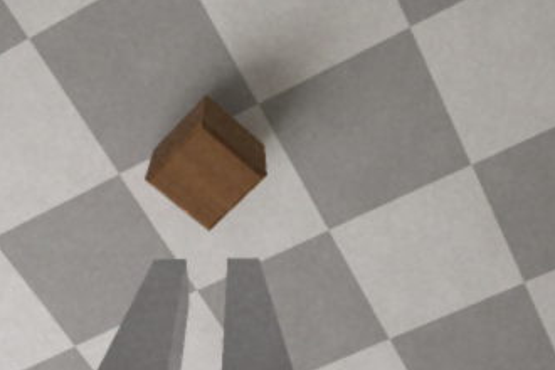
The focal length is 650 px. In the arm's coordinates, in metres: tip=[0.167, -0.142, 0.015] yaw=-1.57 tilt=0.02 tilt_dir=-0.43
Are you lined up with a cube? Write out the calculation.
Cube: pixel (207, 163)
Going straight down, the gripper lands at: (218, 143)
Gap right in the image: about -0.003 m
Gap up in the image: about -0.007 m
Image right, in the arm's axes = (cos(yaw), sin(yaw)) = (cos(-1.57), sin(-1.57)) = (0.001, -1.000)
Image up, in the arm's axes = (-sin(yaw), cos(yaw)) = (1.000, 0.001)
Move = gap right * image right + gap up * image up = -0.003 * (0.001, -1.000) + (-0.007) * (1.000, 0.001) = (-0.007, 0.003) m
Goal = tip + move = (0.167, -0.142) + (-0.007, 0.003) = (0.160, -0.139) m
Length of the move = sqrt((-0.007)^2 + 0.003^2) = 0.008 m
Lined up (within 0.02 m)? 0.008 < 0.02, so yes
